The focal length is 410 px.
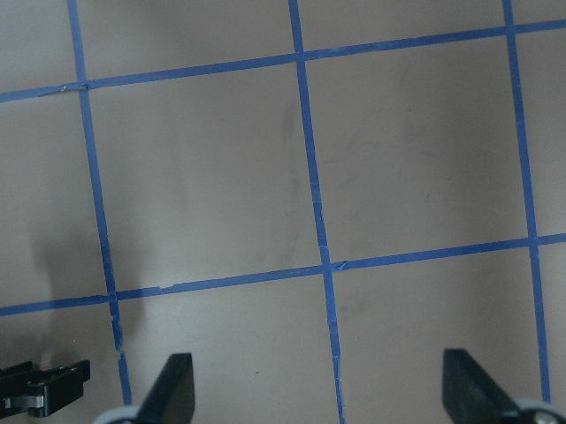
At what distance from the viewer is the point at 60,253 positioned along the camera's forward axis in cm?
46.0

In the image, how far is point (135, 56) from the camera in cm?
45.0

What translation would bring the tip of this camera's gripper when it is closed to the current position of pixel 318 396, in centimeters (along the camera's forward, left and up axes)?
(31.3, -2.8, -15.3)

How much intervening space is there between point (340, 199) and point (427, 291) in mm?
145

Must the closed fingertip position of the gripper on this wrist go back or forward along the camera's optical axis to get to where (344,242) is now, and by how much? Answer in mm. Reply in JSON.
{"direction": "forward", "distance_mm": 303}

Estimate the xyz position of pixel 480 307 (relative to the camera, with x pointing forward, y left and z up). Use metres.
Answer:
(0.469, -0.225, -0.108)

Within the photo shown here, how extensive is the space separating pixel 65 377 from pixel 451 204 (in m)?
0.429

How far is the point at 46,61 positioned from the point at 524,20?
529mm

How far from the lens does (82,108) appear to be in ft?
1.484

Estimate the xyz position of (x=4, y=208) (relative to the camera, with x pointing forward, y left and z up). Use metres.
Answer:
(0.457, 0.312, 0.005)

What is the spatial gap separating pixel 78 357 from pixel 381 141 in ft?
1.383

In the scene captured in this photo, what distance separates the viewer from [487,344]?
47.1 cm

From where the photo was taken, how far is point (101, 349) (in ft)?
1.530

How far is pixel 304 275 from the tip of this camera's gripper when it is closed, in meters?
0.305

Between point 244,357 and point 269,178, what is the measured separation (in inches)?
8.10

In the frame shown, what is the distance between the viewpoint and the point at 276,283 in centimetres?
46.5

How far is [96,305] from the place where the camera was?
1.521 ft

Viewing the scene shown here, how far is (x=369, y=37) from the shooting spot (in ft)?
1.479

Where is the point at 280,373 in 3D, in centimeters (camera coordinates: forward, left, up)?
(47.1, 0.4, -18.4)

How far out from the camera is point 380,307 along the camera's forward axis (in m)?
0.468

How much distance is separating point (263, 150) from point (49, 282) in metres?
0.284

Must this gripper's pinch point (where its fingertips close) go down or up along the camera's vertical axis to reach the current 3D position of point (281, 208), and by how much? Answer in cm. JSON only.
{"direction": "up", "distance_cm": 6.3}
